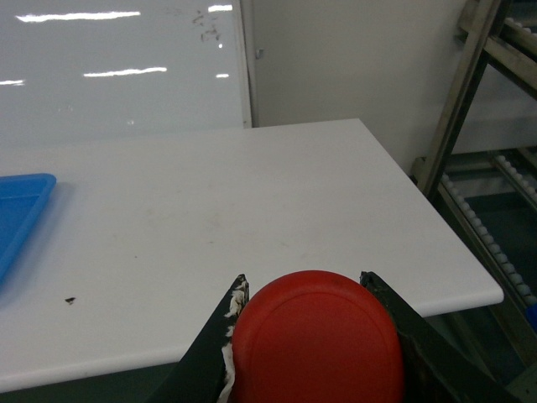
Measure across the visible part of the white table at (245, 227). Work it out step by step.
Real size ≈ 60.6 cm
Opposite edges: (14, 269), (422, 196)
Apparent size = √((422 - 14)² + (269 - 196)²) = 414 px
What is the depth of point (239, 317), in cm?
7.3
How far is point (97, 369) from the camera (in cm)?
35.2
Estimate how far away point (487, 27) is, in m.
0.839
